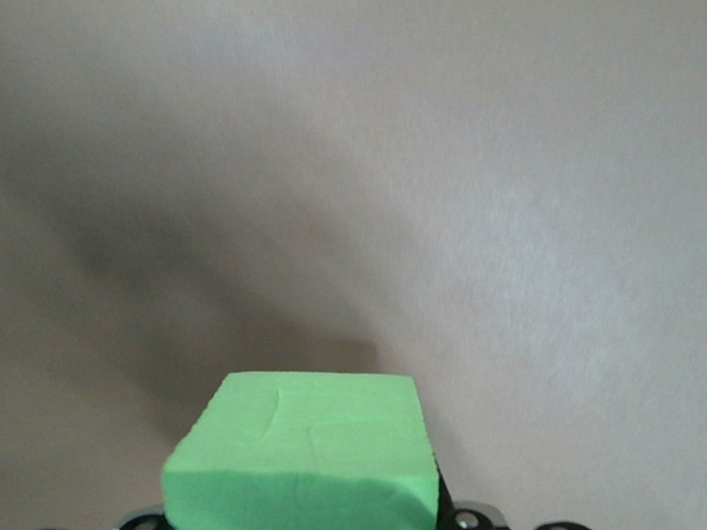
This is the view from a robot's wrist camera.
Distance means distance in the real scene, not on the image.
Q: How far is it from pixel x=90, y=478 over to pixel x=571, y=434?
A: 7.9 inches
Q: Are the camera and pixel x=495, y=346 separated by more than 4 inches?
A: yes
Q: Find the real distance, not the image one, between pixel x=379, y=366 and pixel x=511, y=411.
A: 2.2 inches
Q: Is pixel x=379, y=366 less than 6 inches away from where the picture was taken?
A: no
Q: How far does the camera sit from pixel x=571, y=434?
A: 7.8 inches
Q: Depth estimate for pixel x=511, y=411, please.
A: 7.8 inches
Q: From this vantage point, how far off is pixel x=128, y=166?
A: 7.7 inches
